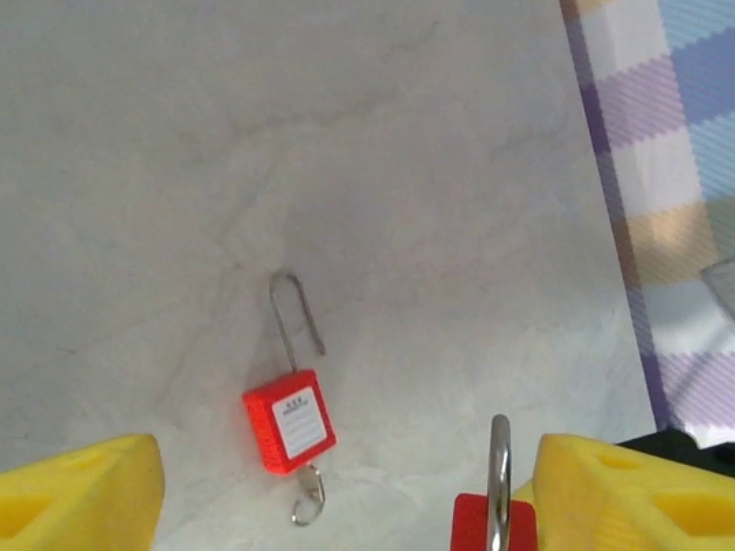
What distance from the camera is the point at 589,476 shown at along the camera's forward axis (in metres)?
0.077

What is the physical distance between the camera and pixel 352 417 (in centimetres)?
34.1

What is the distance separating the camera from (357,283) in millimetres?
359

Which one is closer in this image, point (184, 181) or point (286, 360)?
point (184, 181)

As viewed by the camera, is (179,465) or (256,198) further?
(256,198)

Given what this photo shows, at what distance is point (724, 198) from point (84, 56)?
0.644m

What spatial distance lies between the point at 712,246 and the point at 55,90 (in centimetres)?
66.4

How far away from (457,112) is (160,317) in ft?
1.011

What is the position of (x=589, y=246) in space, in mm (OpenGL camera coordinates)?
(237, 31, -582)

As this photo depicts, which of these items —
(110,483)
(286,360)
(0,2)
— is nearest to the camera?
(110,483)

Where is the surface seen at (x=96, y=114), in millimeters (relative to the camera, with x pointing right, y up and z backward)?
(-136, 81, -260)

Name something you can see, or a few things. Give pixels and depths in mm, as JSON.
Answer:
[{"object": "key", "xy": [308, 492], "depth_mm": 311}, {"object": "held padlock", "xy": [494, 539], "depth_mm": 137}]

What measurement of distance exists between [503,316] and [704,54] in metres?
0.406

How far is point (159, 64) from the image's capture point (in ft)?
0.936

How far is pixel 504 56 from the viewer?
1.718ft

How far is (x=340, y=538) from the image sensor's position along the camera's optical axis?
1.059 feet

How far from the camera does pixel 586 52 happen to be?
0.686 m

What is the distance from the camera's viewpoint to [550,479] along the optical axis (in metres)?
0.090
